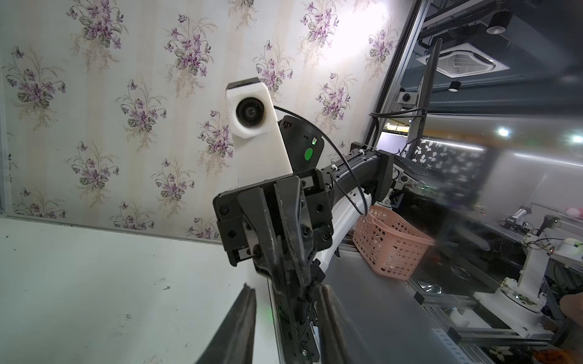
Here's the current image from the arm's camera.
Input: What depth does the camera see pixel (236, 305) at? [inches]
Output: 3.1 inches.
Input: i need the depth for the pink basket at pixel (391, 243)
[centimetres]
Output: 70.3 centimetres.
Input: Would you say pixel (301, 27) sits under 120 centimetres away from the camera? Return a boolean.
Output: True
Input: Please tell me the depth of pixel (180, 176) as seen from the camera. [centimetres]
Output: 65.7 centimetres.
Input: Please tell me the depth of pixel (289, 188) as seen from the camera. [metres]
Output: 0.155 metres.
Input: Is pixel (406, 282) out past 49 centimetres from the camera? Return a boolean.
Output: True
